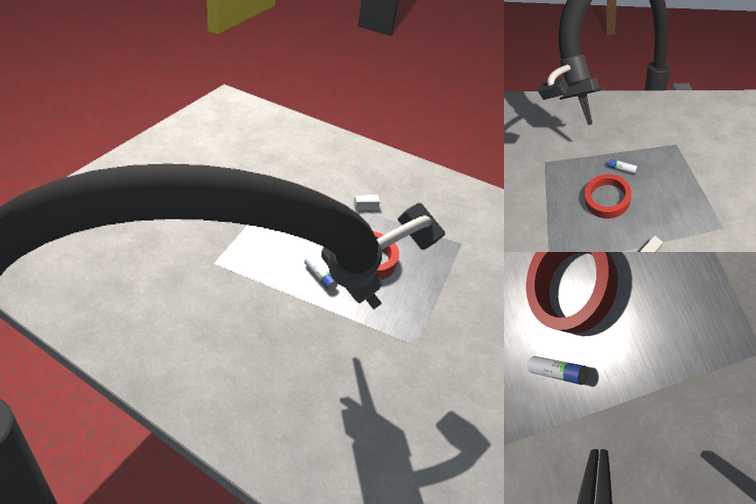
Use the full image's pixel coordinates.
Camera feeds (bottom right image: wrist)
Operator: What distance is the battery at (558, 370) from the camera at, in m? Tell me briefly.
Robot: Along the camera's viewing axis, the battery at (558, 370) is 0.211 metres out.
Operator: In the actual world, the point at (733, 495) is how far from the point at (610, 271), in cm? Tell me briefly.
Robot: As the crow flies, the point at (733, 495) to the point at (610, 271) is 22.6 centimetres.
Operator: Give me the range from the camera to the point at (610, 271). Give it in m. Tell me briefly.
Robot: Measured from the camera, the point at (610, 271) is 0.189 metres away.
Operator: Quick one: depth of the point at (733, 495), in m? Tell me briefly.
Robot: Looking through the camera, the point at (733, 495) is about 0.186 metres away.
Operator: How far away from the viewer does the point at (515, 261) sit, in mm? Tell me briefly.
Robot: The estimated depth of the point at (515, 261) from the camera is 248 millimetres.
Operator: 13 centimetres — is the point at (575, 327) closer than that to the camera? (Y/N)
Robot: N.
